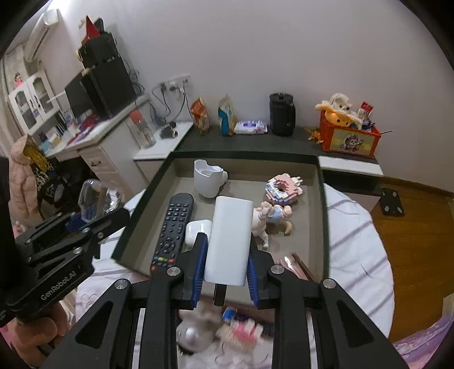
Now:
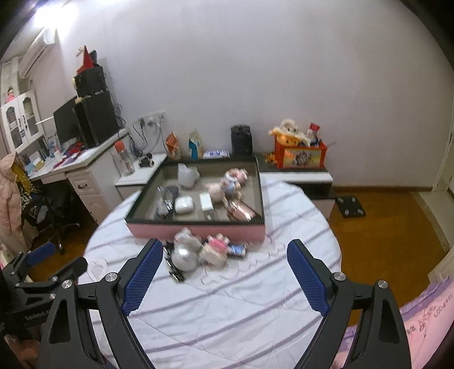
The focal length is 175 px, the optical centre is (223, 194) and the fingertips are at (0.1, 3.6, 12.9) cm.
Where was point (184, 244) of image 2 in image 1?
[195, 322]
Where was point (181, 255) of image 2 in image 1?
[188, 338]
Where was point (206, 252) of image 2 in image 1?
[226, 340]
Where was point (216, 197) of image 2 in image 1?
[253, 233]
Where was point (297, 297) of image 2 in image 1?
out of view
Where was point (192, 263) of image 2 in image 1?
[204, 345]
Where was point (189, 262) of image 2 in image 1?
[199, 346]
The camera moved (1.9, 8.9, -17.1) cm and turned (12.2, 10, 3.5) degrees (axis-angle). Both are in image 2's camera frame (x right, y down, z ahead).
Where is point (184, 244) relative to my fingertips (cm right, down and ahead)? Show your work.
Same point in image 1: (195, 322)
Lens distortion: too large to triangulate
Estimated depth ~ 28.5 cm
Right of the camera ~ -6.6 cm
Down from the camera ~ 8.5 cm
From the fingertips = (right, down, depth) - fingertips = (-6.6, 8.5, 28.5) - (0.1, 3.6, 12.9) = (-6.7, 4.9, 15.6) cm
Would closing now pinch that exact spot? no
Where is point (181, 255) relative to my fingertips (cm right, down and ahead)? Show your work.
Same point in image 1: (188, 338)
Lens distortion: too large to triangulate
Estimated depth ~ 26.4 cm
Right of the camera ~ -6.9 cm
Down from the camera ~ 9.8 cm
From the fingertips = (right, down, depth) - fingertips = (-6.9, 9.8, 26.4) - (0.1, 3.6, 12.9) = (-7.0, 6.2, 13.5) cm
Would closing now pinch that exact spot? no
